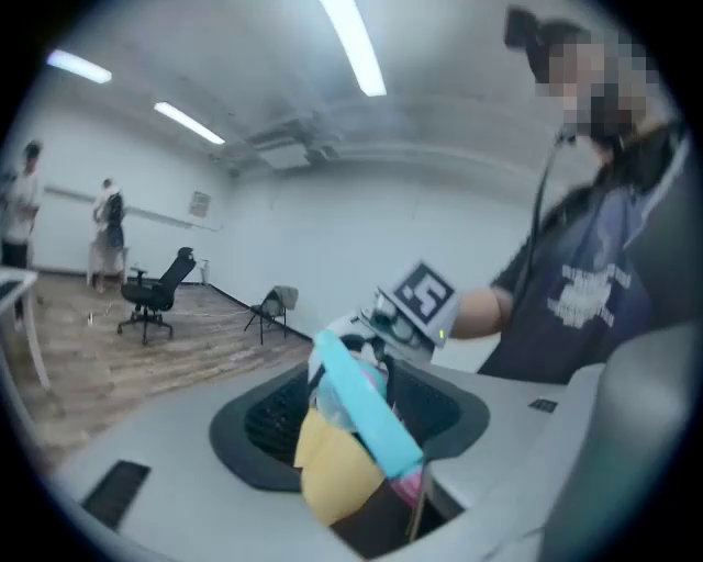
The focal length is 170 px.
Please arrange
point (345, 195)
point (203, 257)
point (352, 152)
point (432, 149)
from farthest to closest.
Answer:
point (203, 257) > point (345, 195) > point (352, 152) > point (432, 149)

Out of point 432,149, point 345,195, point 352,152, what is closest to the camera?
point 432,149

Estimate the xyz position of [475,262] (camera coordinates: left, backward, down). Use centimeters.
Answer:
(-175.4, -203.9, -21.5)

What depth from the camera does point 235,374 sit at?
4.407 ft

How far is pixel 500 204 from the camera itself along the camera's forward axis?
1913 millimetres

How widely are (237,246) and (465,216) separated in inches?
182.12

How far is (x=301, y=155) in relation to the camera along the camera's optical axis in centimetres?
247.8

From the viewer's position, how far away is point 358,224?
2.60 m

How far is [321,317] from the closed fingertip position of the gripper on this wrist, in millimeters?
2714

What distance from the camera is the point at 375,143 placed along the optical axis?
1945mm

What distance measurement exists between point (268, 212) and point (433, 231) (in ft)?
10.60

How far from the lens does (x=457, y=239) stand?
2.13 m

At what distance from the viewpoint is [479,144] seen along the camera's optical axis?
1.75 m

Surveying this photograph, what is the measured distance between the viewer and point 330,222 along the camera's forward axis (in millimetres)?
2754

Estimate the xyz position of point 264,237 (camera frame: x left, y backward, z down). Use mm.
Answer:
(1852, -3221, -856)

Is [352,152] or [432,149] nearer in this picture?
[432,149]

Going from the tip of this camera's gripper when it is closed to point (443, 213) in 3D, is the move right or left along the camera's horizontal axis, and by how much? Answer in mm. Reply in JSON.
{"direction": "right", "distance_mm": 1355}

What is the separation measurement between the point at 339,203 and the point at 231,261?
9.889ft

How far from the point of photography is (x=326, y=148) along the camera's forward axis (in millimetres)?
2231

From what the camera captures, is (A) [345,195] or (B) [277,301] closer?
(B) [277,301]

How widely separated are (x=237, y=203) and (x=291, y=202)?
1893mm

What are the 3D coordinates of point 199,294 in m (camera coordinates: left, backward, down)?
(3.490, -3.002, 0.386)

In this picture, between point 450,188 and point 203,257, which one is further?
point 203,257

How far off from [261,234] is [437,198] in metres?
3.41

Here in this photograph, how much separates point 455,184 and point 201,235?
18.321 feet

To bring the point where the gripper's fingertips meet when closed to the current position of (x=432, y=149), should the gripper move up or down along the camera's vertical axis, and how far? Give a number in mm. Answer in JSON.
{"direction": "up", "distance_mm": 1764}

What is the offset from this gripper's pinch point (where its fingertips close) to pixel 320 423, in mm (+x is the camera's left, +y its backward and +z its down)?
(106, -303, 399)
